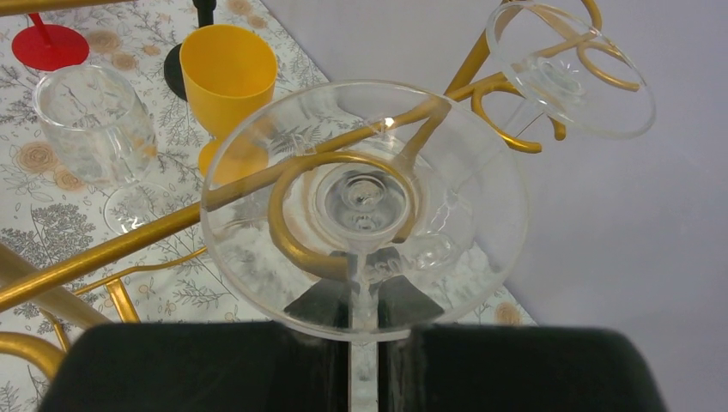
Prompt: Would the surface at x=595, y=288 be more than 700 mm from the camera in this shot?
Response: No.

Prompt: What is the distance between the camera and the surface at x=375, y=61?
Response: 485 mm.

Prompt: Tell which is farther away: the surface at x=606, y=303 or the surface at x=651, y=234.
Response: The surface at x=606, y=303.

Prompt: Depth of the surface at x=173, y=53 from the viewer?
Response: 488 mm.

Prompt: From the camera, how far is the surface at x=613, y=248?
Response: 371 mm.

